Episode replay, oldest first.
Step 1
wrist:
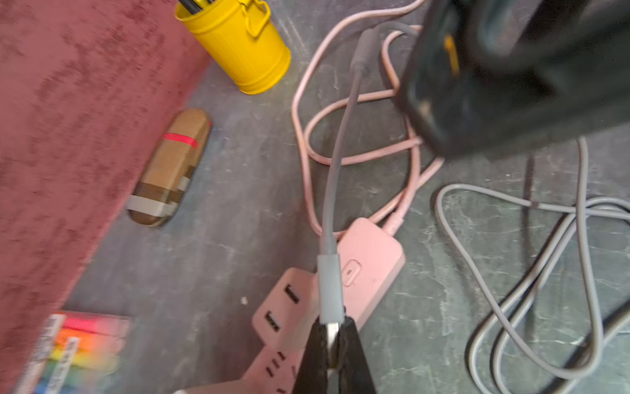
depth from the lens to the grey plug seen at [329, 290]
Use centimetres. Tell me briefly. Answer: Looks like 9.2 cm.
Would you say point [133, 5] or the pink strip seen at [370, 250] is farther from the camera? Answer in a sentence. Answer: Point [133, 5] is further.
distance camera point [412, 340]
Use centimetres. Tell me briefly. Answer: Close to 19.1 cm.
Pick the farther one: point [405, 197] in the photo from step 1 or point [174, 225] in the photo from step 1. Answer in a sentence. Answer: Point [174, 225] in the photo from step 1 is the more distant one.
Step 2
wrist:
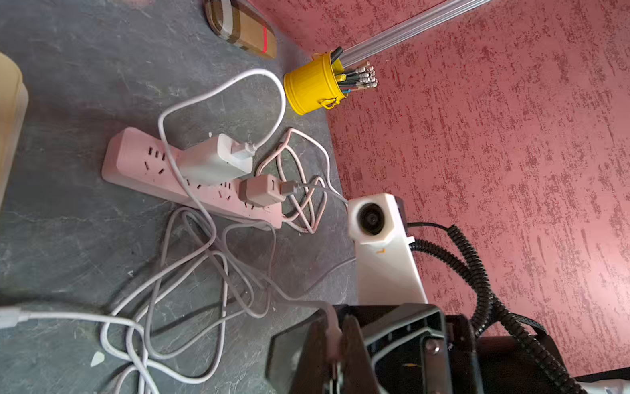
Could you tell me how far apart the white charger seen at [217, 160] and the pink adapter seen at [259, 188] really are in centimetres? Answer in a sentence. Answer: My estimate is 8.6 cm.
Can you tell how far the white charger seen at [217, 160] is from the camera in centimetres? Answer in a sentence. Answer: I'd say 25.6 cm.
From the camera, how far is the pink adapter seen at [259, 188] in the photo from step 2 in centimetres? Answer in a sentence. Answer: It's about 33.5 cm away.
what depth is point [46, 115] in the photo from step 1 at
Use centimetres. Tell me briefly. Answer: Estimated at 35.5 cm.
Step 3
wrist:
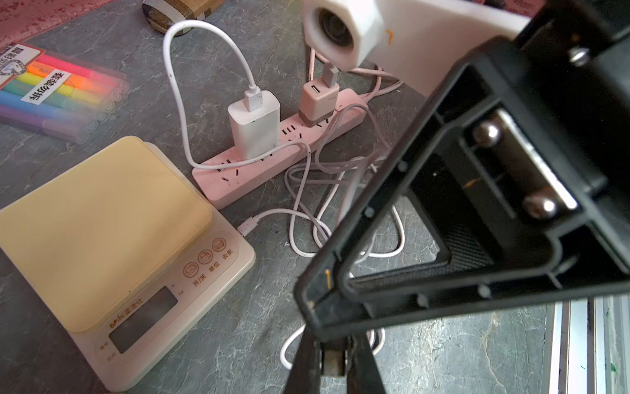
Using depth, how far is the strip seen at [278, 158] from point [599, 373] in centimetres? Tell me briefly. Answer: Just about 39.9 cm.
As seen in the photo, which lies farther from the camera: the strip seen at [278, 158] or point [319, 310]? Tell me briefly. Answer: the strip seen at [278, 158]
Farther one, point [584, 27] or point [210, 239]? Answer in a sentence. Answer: My answer is point [210, 239].
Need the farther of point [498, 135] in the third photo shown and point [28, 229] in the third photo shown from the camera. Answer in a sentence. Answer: It's point [28, 229] in the third photo shown.
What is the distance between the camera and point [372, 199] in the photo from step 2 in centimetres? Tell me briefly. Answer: Looks like 19.1 cm.
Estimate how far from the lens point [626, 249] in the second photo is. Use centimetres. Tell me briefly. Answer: Close to 55.9 cm.
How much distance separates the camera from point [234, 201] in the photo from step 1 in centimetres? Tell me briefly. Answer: Approximately 32.3 cm.
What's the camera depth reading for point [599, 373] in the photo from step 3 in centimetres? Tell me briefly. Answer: Maybe 27.4 cm.
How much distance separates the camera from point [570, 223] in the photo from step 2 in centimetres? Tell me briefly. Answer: 60.0 cm.
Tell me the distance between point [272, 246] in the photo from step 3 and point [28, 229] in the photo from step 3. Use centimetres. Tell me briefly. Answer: approx 19.5 cm
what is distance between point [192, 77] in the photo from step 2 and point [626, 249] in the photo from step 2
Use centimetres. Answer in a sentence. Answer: I get 91.0 cm.
